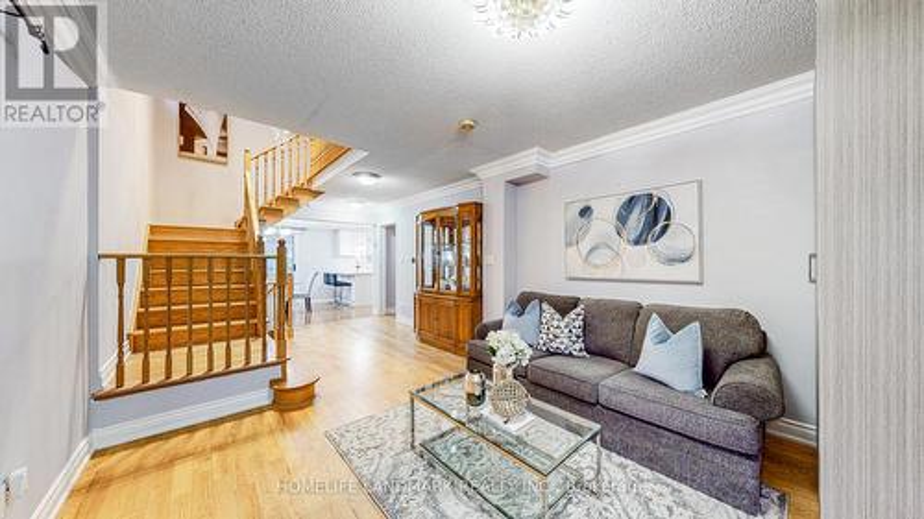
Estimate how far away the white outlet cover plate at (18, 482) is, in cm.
131.3
